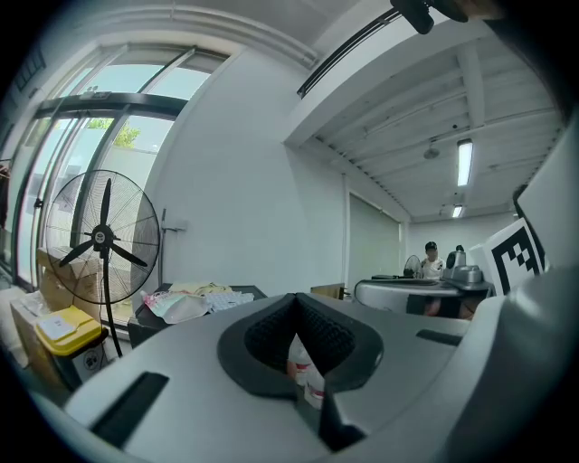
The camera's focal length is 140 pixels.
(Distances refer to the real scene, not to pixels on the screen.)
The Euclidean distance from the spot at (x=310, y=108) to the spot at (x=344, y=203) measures 139 centimeters.
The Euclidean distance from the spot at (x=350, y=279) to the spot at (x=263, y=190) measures 210 centimeters.
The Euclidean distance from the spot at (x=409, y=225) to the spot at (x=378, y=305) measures 629 centimeters.
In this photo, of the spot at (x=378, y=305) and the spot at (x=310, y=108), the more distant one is the spot at (x=310, y=108).
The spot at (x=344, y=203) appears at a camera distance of 203 centimeters.
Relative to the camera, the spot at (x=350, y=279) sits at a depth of 227 centimeters.
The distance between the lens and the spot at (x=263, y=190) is 127 centimeters.
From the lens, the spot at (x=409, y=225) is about 443 centimeters away.
